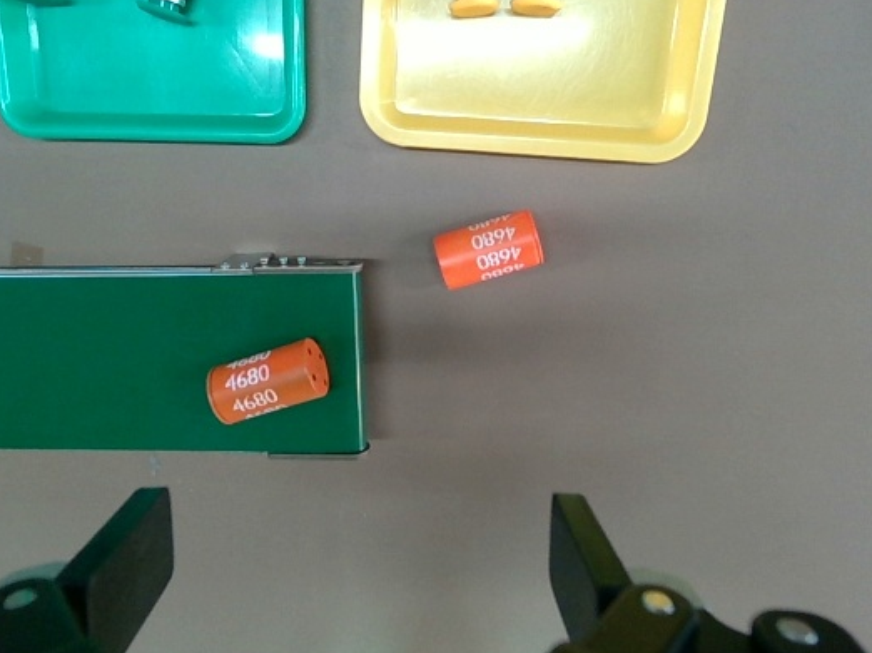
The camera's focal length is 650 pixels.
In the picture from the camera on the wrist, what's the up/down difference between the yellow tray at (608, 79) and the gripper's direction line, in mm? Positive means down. -172
